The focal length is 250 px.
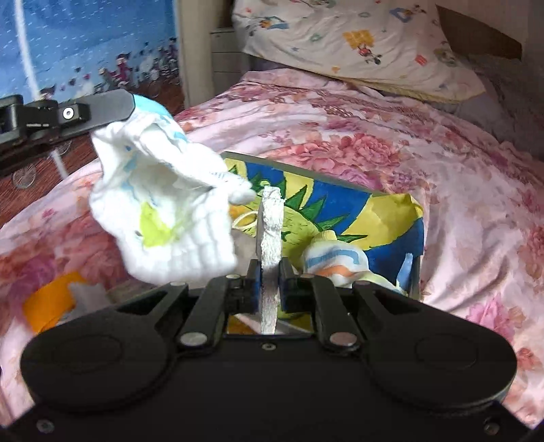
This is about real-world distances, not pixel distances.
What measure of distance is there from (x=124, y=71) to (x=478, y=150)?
130.9cm

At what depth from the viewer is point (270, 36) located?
0.790 metres

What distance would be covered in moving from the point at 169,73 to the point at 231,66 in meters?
0.371

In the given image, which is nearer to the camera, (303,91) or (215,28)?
(303,91)

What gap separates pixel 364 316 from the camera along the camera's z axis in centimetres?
7.2

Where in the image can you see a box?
(340, 204)

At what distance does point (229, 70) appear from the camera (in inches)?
50.57

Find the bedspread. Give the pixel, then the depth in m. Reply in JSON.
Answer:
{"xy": [442, 190], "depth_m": 0.381}

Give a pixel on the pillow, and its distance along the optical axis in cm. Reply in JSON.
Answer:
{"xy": [356, 44], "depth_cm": 69.9}

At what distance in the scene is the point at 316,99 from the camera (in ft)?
2.253

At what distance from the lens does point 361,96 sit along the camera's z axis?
0.708 metres

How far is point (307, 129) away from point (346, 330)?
1.780 ft

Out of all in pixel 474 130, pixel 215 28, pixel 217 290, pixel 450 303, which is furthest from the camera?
pixel 215 28

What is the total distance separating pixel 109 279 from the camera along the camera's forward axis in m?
0.272

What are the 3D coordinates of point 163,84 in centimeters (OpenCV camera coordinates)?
(-56.8, -67.3, 106.6)

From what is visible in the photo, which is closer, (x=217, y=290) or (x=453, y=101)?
(x=217, y=290)

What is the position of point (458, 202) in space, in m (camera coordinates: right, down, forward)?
(0.315, -0.025, 0.353)

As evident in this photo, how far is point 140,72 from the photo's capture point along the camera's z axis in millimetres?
895

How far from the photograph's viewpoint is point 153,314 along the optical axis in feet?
0.211

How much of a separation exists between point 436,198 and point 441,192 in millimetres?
29
